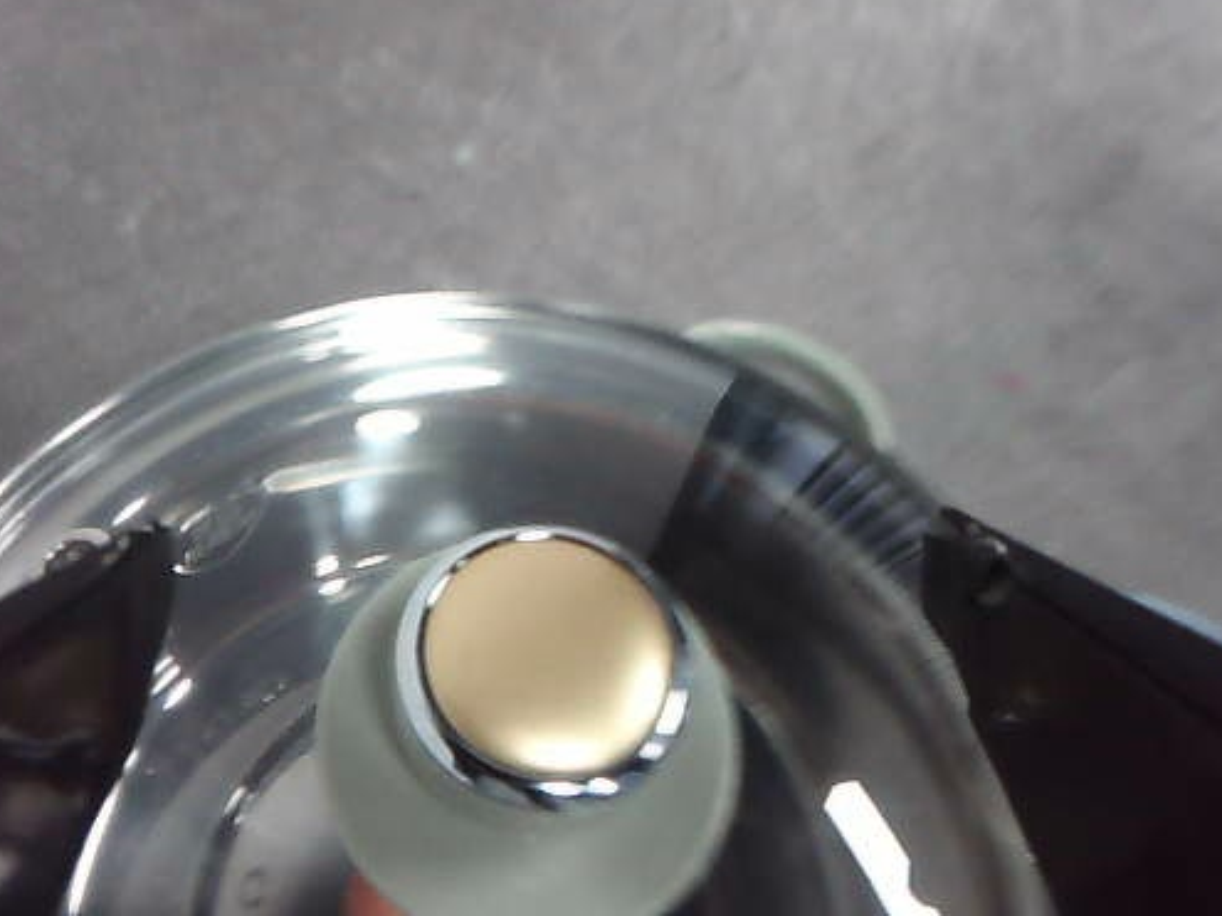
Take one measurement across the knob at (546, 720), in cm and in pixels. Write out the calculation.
Actual size ≈ 7.0 cm
Opposite edges: (317, 720), (734, 720)
Size in pixels = 734 - 317 = 417 px
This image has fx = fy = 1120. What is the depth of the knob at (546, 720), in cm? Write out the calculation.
Depth = focal length × actual size / size in pixels = 1120 × 7.0 / 417 = 18.8 cm
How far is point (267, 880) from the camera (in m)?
0.282
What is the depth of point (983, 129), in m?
0.599
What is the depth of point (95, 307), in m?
0.453
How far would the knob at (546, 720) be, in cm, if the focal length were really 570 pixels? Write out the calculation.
Depth = focal length × actual size / size in pixels = 570 × 7.0 / 417 = 9.6 cm
